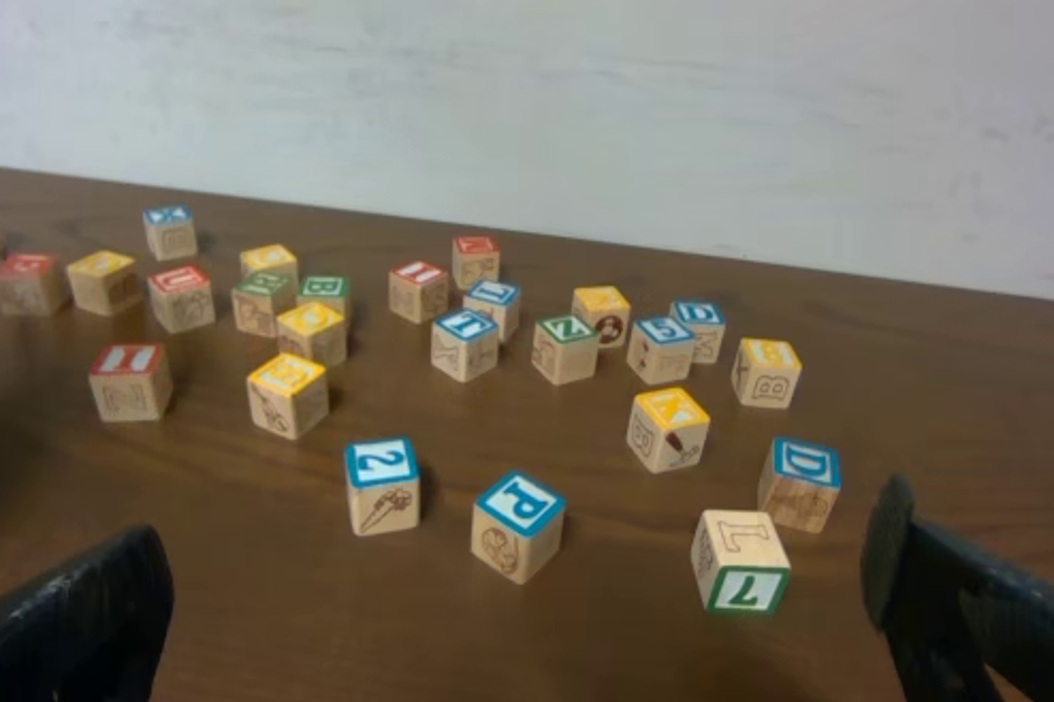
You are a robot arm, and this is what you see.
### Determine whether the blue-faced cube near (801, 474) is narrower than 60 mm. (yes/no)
Yes.

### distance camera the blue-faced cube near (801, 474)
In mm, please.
Approximately 326 mm.

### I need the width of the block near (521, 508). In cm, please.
Approximately 4 cm.

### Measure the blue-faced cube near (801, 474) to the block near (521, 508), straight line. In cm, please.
Approximately 14 cm.

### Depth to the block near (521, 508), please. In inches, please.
Approximately 12 in.

